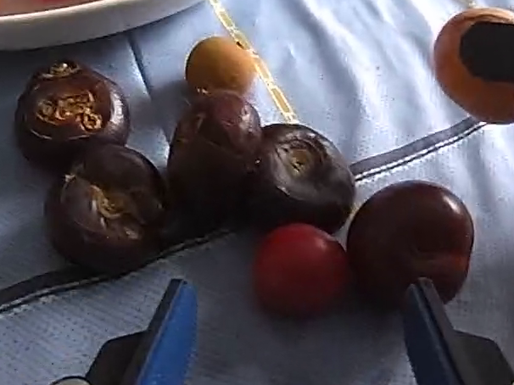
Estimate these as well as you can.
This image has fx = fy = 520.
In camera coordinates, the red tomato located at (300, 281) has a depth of 15 cm.
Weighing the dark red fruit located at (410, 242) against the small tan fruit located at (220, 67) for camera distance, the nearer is the dark red fruit.
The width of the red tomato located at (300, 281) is 3 cm.
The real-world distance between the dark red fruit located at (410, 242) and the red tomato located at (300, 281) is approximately 3 cm.
